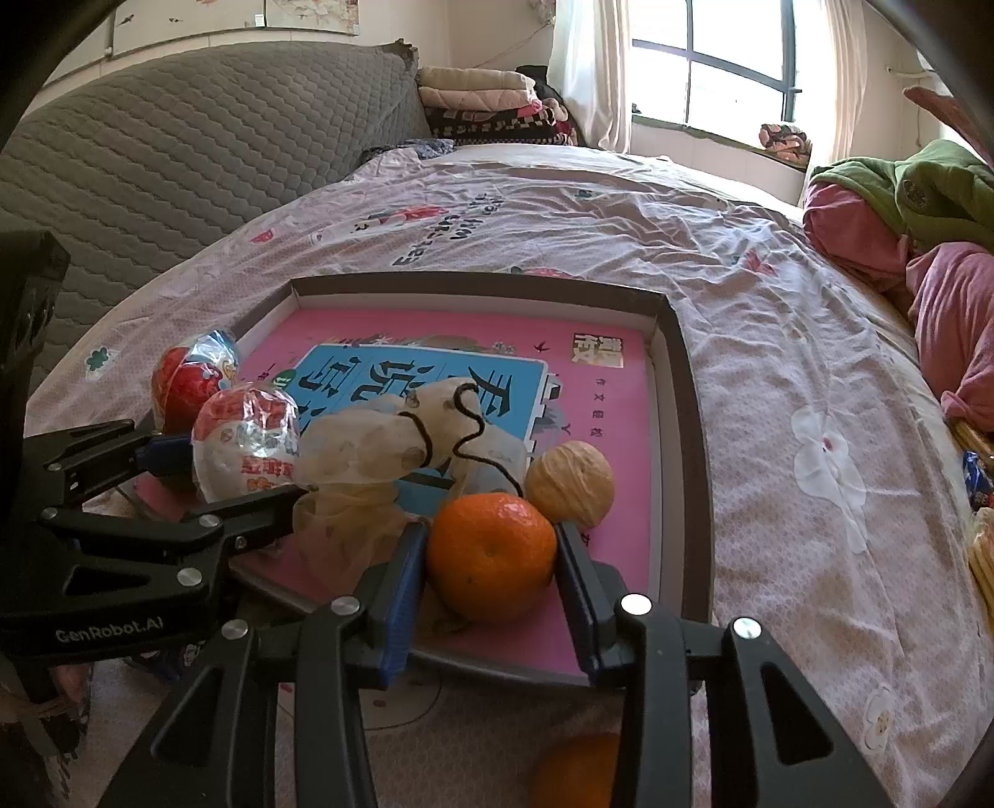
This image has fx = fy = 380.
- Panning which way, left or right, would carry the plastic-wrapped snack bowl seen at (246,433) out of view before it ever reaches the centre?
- Right
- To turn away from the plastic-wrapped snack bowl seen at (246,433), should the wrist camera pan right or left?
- Right
